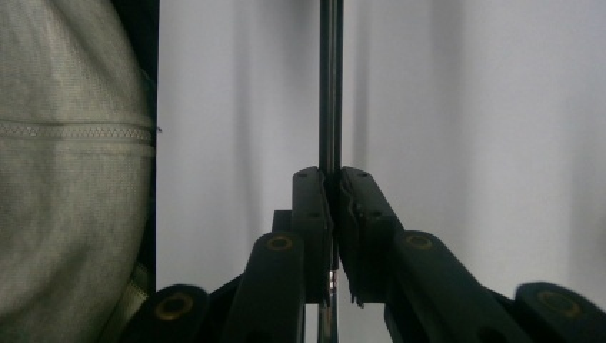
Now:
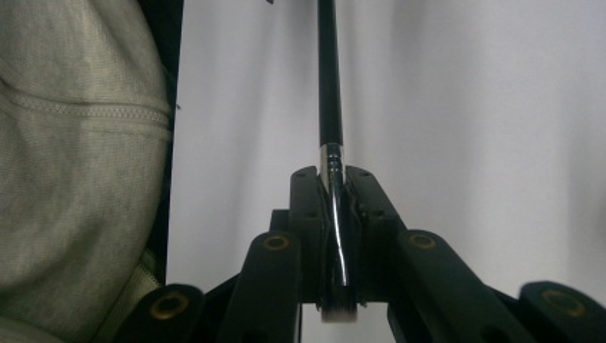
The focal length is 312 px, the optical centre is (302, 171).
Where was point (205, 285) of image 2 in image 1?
hidden
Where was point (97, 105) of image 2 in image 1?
[72, 125]
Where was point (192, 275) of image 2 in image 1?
hidden
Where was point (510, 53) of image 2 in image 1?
[513, 58]
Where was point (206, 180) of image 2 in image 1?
[190, 205]
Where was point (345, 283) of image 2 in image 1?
moved
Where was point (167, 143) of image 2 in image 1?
[150, 159]
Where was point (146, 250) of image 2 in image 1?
[137, 265]
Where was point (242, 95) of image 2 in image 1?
[224, 112]
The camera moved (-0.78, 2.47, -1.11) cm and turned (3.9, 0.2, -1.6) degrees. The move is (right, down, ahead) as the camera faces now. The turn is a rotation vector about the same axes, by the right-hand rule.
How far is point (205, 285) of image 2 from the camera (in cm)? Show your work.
Match in image 1: hidden, so can't triangulate
Estimated depth: about 18.8 cm
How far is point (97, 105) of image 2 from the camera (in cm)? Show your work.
Match in image 1: (72, 125)
Lens distortion: small
Corrected for the turn = (72, 125) rotated by (-3.9, -0.2, 1.6) degrees = (73, 140)
Parallax in y = 140 - 105 = 35 px
Pixels from centre = 140 - 171 = -31 px
Depth = (focal length * move down - pixels from centre * move ahead) / parallax = (312 * 2.47 - (-31) * (-1.11)) / 35 = (770.64 - 34.41) / 35 = 736.23 / 35 = 21.0 cm
